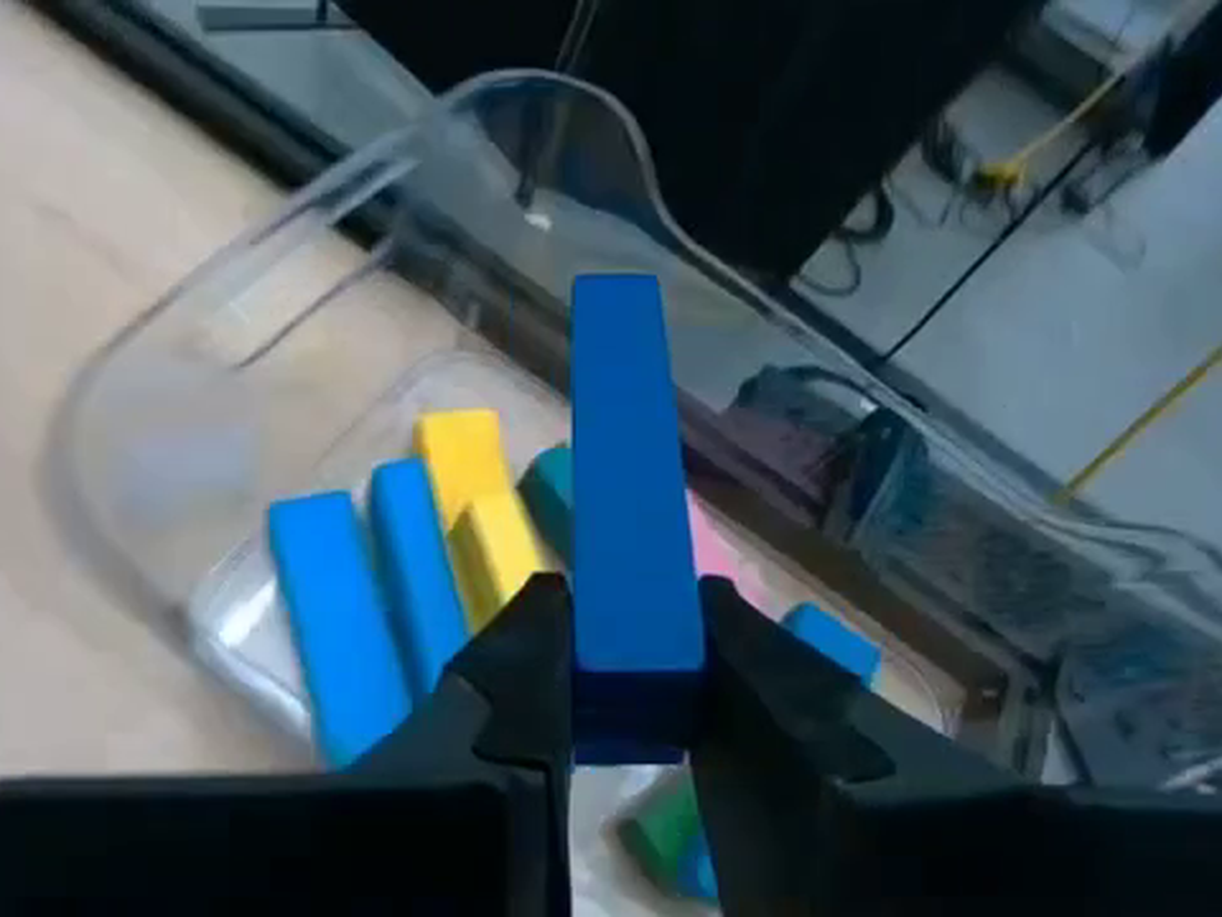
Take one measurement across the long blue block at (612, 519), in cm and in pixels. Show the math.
Real size: about 1.3 cm
Edge pixels: (573, 520), (687, 518)
Size in the image = sqrt((687 - 573)^2 + (520 - 518)^2) = 114 px
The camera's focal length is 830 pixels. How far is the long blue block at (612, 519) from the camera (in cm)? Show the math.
Depth = focal length * real size / size in the image = 830 * 1.3 / 114 = 9.5 cm
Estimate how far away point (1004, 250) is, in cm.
197.2
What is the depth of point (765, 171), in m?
1.385
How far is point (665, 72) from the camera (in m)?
1.290
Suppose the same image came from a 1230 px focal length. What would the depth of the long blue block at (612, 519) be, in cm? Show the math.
Depth = focal length * real size / size in the image = 1230 * 1.3 / 114 = 14.0 cm
